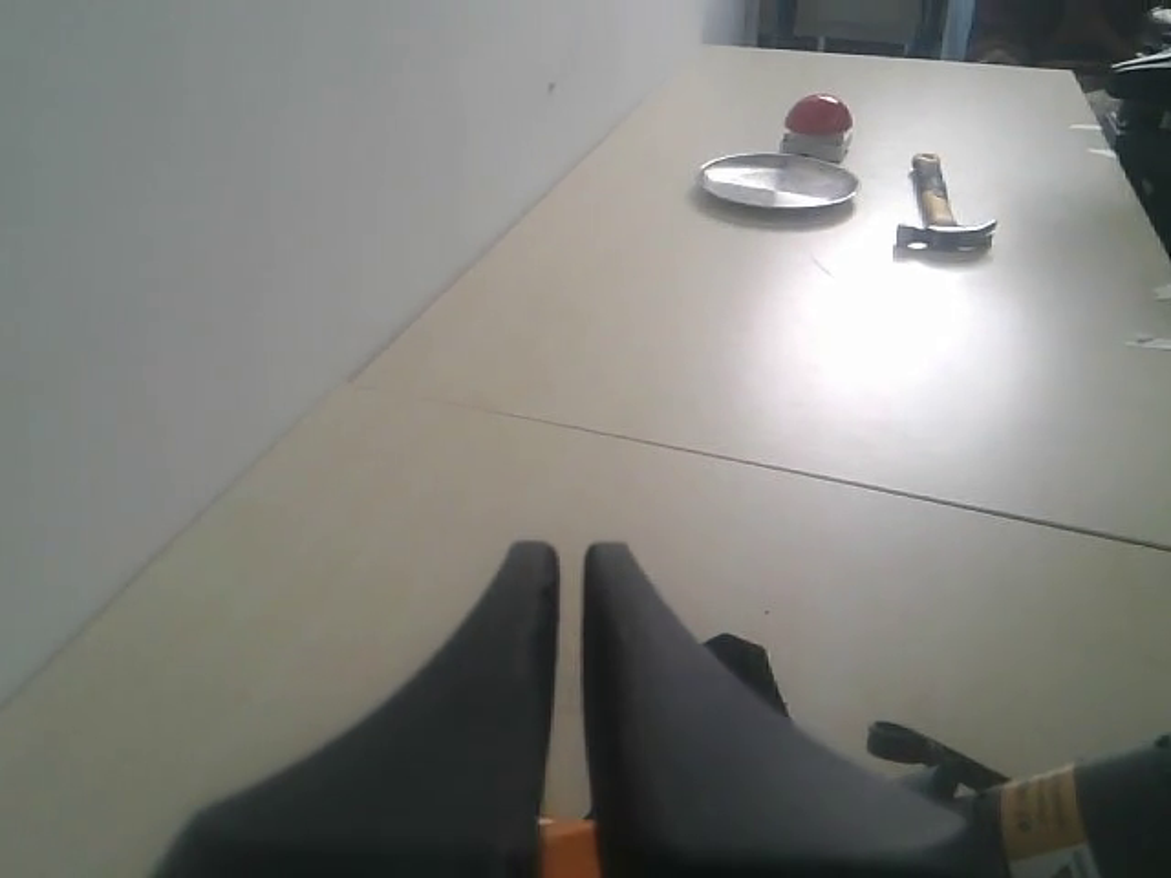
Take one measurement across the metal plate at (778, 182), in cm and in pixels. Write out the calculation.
True size ≈ 18.3 cm
Edges: (699, 182), (857, 182)
Size in pixels = 857 − 699 = 158 px
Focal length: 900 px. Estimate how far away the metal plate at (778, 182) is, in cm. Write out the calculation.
Depth = focal length × true size / size in pixels = 900 × 18.3 / 158 = 104.2 cm
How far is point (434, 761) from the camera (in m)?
0.064
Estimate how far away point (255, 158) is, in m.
0.565
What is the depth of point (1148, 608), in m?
0.514
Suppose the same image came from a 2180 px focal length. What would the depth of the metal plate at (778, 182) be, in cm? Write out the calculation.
Depth = focal length × true size / size in pixels = 2180 × 18.3 / 158 = 252.5 cm
